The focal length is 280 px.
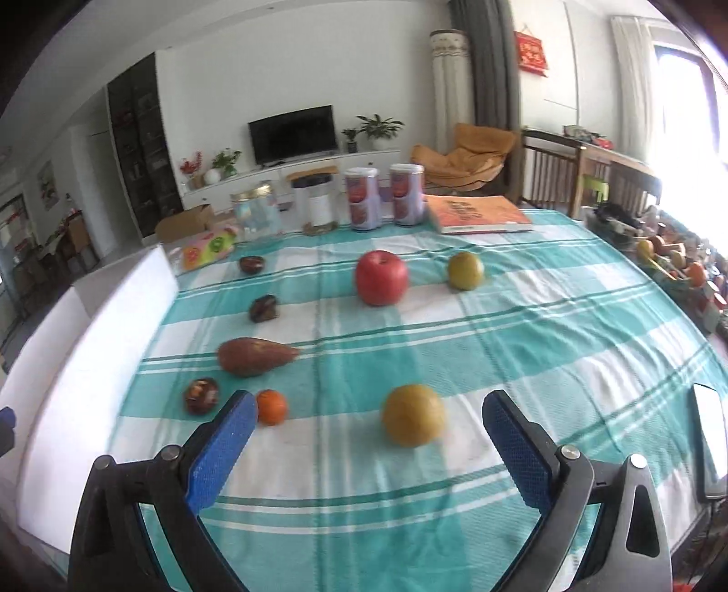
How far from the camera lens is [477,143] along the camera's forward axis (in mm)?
1881

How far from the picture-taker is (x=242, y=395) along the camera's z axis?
0.10 m

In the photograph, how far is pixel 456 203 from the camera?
541 millimetres

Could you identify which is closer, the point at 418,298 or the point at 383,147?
the point at 418,298

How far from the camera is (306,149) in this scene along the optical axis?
241.4 centimetres

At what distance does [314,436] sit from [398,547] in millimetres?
111

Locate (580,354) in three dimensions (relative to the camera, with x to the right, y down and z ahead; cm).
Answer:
(23.2, 4.6, 24.0)

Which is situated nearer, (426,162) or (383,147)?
(426,162)

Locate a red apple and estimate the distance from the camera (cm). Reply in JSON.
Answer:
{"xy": [381, 278], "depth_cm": 31.8}

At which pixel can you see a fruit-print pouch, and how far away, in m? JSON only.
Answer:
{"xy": [207, 246], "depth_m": 0.485}

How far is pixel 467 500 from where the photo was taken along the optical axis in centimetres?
15.6

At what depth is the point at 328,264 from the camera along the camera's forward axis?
43.3cm

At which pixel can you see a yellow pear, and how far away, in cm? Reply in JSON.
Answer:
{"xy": [413, 421], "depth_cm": 18.3}

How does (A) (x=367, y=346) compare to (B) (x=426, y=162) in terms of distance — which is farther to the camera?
(B) (x=426, y=162)

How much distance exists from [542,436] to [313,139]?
2956mm

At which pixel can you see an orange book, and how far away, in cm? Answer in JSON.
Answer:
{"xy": [478, 213], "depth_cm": 50.4}

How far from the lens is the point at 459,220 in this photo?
1.591ft

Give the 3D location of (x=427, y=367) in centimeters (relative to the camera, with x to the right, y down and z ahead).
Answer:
(5.6, 5.1, 25.9)

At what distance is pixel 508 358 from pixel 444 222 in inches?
12.03

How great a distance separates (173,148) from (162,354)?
120.37 inches

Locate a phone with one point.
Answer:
(710, 442)

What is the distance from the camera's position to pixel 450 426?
20.7 cm

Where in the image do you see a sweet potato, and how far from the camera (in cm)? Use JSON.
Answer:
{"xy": [255, 356], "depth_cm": 25.1}
